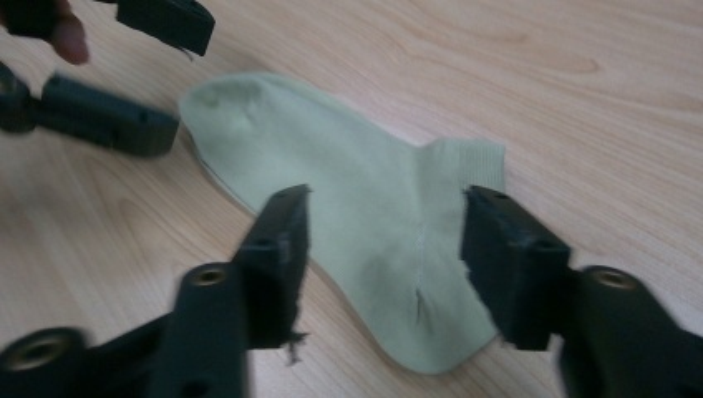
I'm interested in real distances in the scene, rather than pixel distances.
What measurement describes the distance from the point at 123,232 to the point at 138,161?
0.156ft

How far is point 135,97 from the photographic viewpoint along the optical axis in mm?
249

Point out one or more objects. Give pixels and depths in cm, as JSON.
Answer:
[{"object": "sock", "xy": [332, 199], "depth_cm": 17.8}]

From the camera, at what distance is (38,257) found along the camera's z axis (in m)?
0.199

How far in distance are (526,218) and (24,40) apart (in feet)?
1.372

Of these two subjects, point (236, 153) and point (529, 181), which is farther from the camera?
point (236, 153)

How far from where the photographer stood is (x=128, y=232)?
19.6 cm

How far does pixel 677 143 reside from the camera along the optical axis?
0.165 meters

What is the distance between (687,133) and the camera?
0.166 m

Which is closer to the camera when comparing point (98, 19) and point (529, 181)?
point (529, 181)

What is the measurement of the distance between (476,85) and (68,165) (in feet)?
0.838

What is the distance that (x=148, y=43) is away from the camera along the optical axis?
0.275 meters

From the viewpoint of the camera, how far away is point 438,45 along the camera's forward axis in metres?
0.220

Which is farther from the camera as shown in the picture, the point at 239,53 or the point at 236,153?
the point at 239,53

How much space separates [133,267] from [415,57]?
19.7 cm

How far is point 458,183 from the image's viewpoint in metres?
0.167

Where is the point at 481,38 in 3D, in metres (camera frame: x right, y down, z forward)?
(0.079, -0.096, 0.216)

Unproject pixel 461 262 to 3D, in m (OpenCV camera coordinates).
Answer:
(0.045, 0.026, 0.148)
